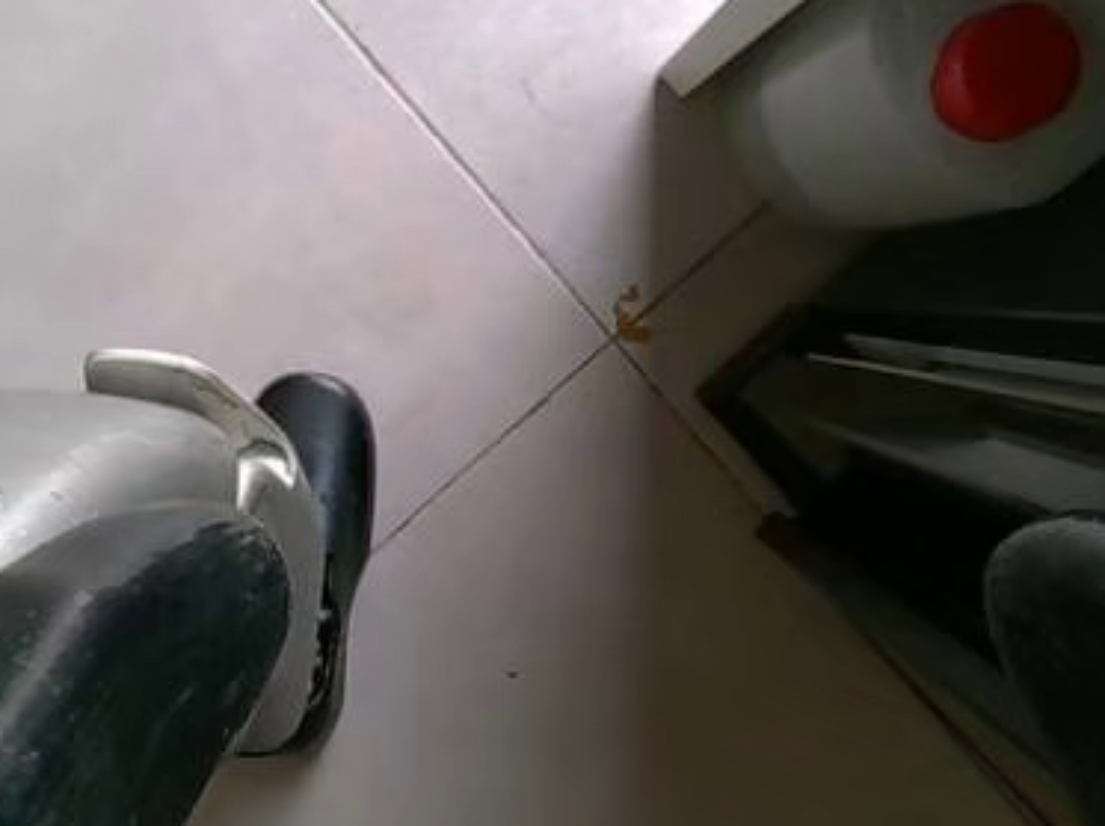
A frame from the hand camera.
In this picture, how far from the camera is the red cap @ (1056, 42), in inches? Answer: It's roughly 14.8 inches from the lens.
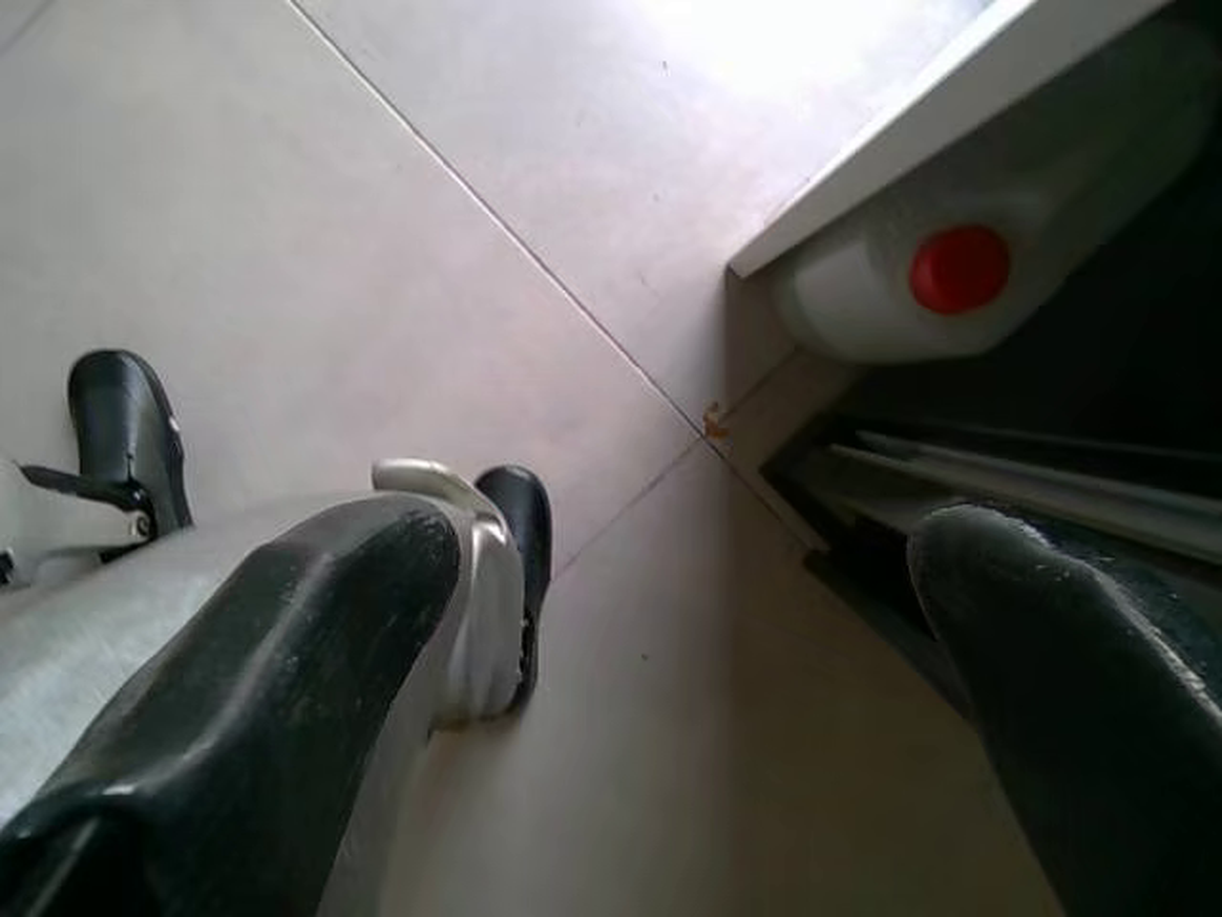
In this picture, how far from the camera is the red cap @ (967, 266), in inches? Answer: It's roughly 14.7 inches from the lens.
